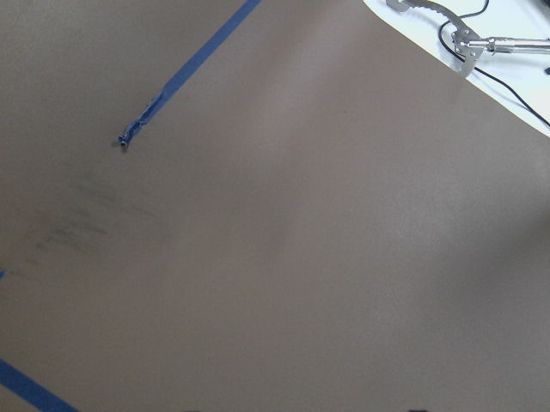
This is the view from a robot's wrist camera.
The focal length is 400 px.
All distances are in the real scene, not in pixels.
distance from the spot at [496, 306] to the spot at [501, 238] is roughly 60 millimeters
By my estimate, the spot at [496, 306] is 315 millimeters from the camera.
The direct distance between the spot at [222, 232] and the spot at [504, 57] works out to 515 millimeters.
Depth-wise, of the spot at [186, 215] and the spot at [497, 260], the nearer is the spot at [186, 215].
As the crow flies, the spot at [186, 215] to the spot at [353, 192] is 130 millimeters.
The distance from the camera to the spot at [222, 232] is 278 millimeters.
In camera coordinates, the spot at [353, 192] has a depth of 315 millimeters.
